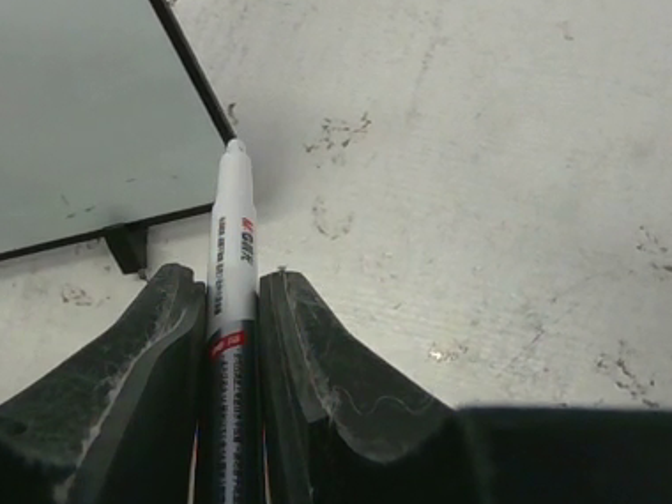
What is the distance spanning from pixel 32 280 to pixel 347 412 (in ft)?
1.31

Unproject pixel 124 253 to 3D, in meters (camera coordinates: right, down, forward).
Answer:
(-0.113, 0.001, 0.403)

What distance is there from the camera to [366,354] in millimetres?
99

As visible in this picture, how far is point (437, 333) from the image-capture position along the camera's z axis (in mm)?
372

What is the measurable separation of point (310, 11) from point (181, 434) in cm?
37.9

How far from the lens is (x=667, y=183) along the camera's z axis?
0.37m

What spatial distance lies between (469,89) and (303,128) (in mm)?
90

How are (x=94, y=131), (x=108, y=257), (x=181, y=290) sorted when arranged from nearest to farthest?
(x=181, y=290) < (x=94, y=131) < (x=108, y=257)

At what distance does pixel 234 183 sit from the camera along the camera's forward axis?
0.18 metres

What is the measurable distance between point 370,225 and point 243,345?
0.893 ft

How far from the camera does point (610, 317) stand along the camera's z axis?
0.36m

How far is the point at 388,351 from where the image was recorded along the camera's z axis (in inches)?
14.78

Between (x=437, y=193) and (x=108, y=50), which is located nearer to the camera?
(x=108, y=50)

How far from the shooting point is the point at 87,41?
1.043 ft

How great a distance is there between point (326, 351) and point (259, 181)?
12.83 inches

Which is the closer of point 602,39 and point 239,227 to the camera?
point 239,227

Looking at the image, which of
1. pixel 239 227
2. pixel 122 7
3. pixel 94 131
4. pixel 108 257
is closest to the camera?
pixel 239 227

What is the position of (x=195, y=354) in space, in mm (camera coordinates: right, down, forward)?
(-22, 15, 117)

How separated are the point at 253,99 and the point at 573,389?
224 mm

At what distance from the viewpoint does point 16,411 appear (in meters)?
0.08

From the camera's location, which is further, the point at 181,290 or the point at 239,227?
the point at 239,227

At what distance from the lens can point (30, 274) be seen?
1.434 feet

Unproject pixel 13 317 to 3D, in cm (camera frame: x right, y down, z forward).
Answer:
(-18.8, 3.8, 43.2)
